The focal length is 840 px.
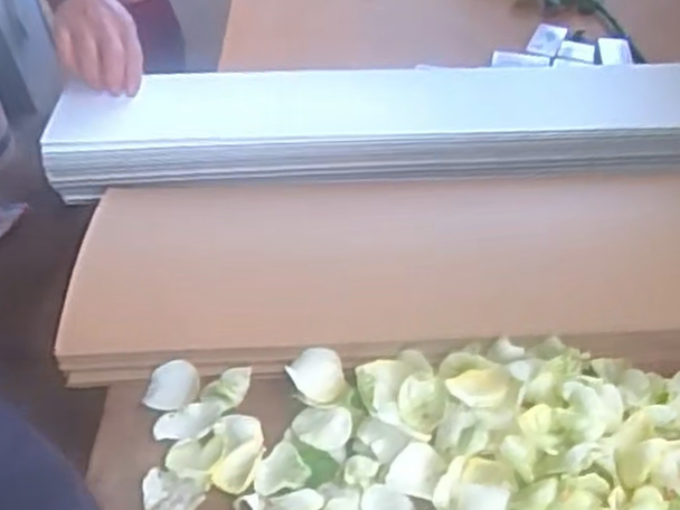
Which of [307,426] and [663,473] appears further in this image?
[307,426]

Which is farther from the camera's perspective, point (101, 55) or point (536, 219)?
point (101, 55)

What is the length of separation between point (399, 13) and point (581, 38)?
0.290 metres

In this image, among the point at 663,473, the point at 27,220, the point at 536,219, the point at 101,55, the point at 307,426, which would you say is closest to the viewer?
the point at 663,473

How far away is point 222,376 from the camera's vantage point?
2.306 feet

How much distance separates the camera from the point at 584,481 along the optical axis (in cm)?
58.6

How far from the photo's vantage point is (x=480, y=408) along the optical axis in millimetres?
643

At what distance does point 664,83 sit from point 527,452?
0.480 metres

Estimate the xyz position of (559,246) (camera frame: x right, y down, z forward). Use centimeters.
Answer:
(20.3, -0.8, 75.5)

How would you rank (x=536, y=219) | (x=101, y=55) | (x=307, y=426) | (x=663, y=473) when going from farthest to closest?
1. (x=101, y=55)
2. (x=536, y=219)
3. (x=307, y=426)
4. (x=663, y=473)

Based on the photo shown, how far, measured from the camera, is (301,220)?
809mm

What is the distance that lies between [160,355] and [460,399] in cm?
24.8

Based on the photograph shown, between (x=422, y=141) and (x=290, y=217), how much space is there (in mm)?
154

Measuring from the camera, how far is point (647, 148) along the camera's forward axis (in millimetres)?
836

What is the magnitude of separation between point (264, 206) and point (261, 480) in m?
0.292

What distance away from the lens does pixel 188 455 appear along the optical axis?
2.156ft

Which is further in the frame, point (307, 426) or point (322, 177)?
point (322, 177)

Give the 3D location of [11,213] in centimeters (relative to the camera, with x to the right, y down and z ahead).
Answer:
(-68.3, -8.6, 186.1)

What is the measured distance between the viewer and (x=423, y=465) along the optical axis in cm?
62.5

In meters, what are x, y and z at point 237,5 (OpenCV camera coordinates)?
(-0.143, -0.358, 1.239)

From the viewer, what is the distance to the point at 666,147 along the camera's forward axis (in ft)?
2.738

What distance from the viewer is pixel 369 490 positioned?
61.5 cm

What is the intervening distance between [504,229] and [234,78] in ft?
1.092
